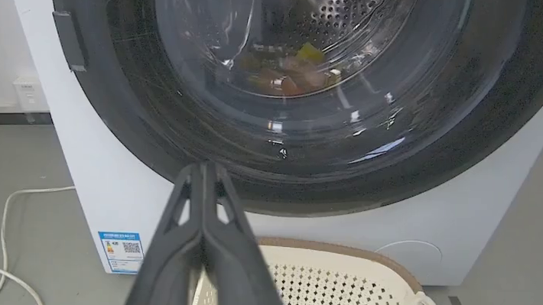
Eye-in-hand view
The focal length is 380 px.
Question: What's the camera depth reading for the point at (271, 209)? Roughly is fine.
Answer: 488 mm

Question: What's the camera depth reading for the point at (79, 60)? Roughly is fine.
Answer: 359 mm

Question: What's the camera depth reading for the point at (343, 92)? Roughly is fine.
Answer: 473 mm

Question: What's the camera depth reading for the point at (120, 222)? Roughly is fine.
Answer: 555 mm

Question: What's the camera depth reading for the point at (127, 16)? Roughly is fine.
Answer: 359 mm

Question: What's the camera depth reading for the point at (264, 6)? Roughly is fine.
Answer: 410 mm

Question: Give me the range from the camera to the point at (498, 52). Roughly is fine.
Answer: 385 mm

